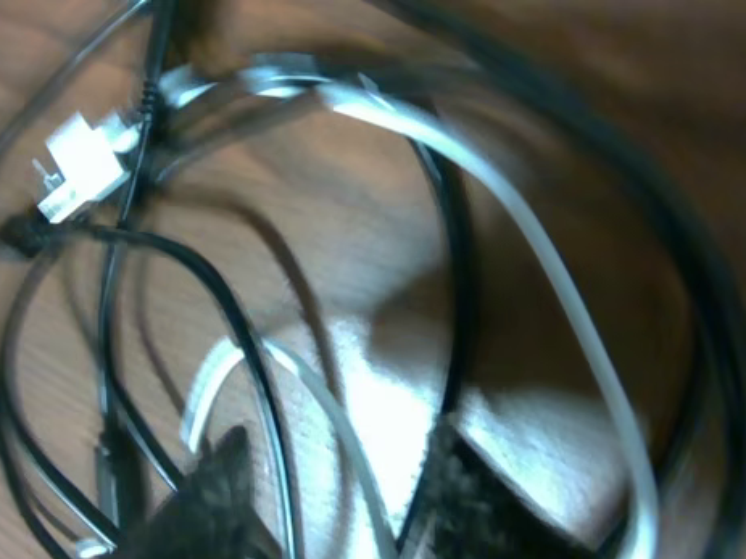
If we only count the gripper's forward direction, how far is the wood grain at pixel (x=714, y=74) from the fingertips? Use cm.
1.4 cm.
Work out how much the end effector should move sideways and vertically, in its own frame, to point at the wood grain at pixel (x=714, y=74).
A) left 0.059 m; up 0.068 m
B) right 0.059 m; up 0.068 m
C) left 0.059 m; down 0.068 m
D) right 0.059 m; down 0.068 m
B)
